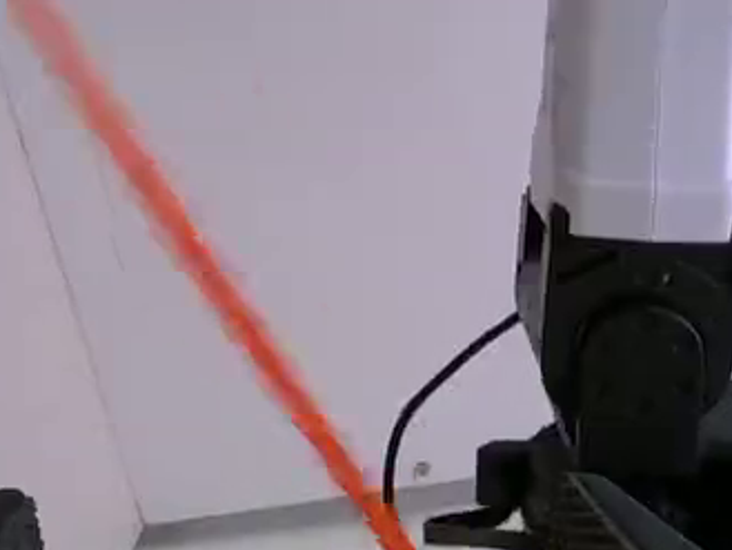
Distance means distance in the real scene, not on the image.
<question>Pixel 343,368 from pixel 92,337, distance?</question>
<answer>~9.8 in</answer>
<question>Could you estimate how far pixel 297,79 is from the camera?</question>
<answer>~29.8 in</answer>
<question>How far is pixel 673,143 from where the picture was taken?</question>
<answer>~9.9 in</answer>
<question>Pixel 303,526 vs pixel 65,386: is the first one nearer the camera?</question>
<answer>No</answer>
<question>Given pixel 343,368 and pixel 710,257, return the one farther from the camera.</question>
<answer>Pixel 343,368</answer>
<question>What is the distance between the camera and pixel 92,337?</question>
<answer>~33.6 in</answer>
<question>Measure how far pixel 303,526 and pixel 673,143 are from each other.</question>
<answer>~29.6 in</answer>
